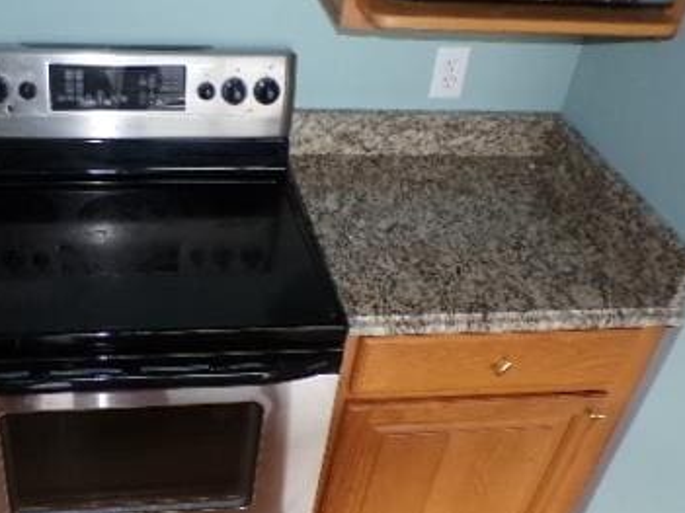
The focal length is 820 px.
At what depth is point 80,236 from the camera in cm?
143

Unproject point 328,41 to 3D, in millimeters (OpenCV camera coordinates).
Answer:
(-31, -429, 1692)

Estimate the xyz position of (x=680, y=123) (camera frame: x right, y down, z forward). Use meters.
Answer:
(0.58, -0.23, 1.53)

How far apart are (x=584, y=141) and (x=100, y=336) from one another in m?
1.13

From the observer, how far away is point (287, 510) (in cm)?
151

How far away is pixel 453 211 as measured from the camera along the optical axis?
166 cm

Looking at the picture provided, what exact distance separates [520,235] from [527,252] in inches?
2.3

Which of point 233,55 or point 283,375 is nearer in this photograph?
point 283,375

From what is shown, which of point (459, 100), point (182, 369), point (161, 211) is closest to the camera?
point (182, 369)

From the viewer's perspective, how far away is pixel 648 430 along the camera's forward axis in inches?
63.3

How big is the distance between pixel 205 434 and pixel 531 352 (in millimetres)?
584

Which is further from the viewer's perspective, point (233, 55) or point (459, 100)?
point (459, 100)

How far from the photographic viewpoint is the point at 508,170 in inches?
72.8

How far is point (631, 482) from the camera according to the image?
65.8 inches

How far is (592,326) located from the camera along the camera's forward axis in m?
1.46

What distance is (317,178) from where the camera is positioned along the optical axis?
1.71 meters

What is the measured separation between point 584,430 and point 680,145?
547 millimetres

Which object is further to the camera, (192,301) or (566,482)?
(566,482)

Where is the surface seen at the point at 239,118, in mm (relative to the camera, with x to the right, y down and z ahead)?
(-203, -269, 1610)

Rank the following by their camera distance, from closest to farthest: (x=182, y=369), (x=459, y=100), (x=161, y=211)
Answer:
(x=182, y=369) < (x=161, y=211) < (x=459, y=100)

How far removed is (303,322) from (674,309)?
2.12 feet

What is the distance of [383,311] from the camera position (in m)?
1.35

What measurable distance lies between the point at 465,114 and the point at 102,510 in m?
1.11
